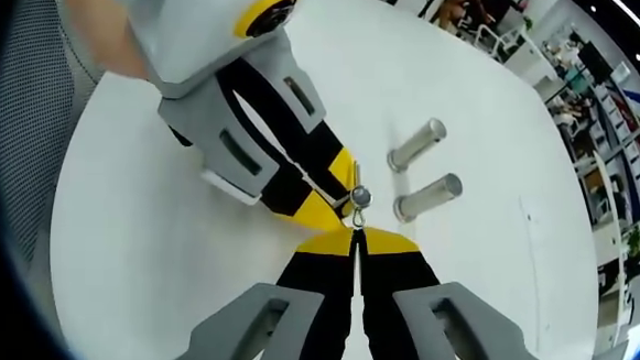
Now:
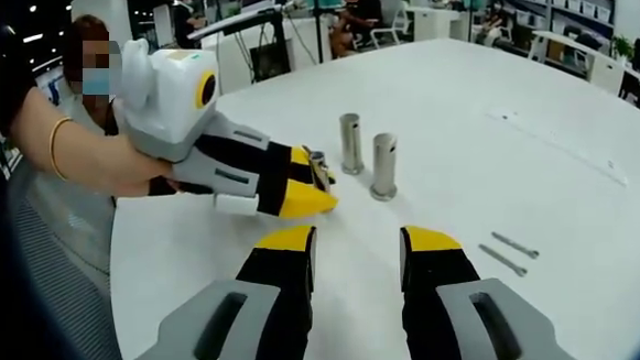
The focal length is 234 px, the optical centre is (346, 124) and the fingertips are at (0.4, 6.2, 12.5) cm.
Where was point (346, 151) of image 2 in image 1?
[407, 146]
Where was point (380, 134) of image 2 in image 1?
[452, 174]
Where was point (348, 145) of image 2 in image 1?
[414, 144]
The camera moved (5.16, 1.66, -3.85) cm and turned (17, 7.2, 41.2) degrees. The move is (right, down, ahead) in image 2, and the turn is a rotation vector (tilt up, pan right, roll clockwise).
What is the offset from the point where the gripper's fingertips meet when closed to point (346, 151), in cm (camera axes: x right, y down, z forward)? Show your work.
In image 1: (407, 146)
Lens distortion: small
Corrected for the turn = (407, 146) rotated by (-17, -7.2, -41.2) degrees = (404, 175)
Disparity in x = 404 - 346 = 58 px
Pixels from centre = 404 - 346 = 58 px
Depth = (focal length * move right - pixels from centre * move ahead) / disparity = (234 * 5.16 - 58 * (-3.85)) / 58 = (1207.44 - (-223.3)) / 58 = 1430.74 / 58 = 24.7 cm
Right of the camera = (x - centre x) * depth / focal length = (346 - 346) * 24.7 / 234 = 0.0 cm
Down from the camera = (y - centre y) * depth / focal length = (151 - 124) * 24.7 / 234 = 2.9 cm
From the fingertips = (right, down, depth) - fingertips = (0.0, 2.9, 24.7) - (0.4, 6.2, 12.5) = (-0.4, -3.3, 12.2) cm
If I closed now, would that point be between the fingertips? no
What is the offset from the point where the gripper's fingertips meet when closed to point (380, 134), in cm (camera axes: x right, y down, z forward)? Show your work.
In image 1: (452, 174)
Lens distortion: too large to triangulate
Depth ~ 19.3 cm
Right of the camera = (x - centre x) * depth / focal length = (380 - 346) * 19.3 / 234 = 2.8 cm
Down from the camera = (y - centre y) * depth / focal length = (134 - 124) * 19.3 / 234 = 0.8 cm
From the fingertips = (right, down, depth) - fingertips = (2.8, 0.8, 19.3) - (0.4, 6.2, 12.5) = (2.4, -5.4, 6.8) cm
If I closed now, would that point be between the fingertips? no
